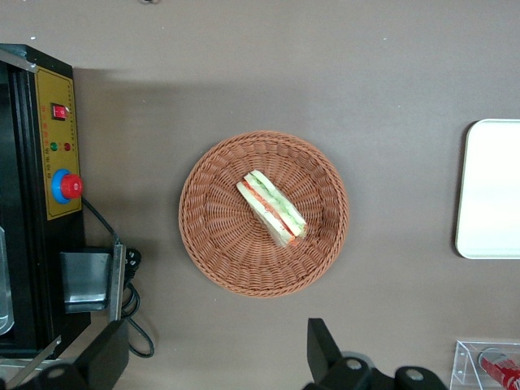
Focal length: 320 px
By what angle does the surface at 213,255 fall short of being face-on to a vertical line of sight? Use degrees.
50

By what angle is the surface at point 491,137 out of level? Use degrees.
1

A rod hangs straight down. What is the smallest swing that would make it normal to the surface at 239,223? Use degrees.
2

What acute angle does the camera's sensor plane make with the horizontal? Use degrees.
7

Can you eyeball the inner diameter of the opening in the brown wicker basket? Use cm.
27.4

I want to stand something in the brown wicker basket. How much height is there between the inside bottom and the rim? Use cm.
4.4

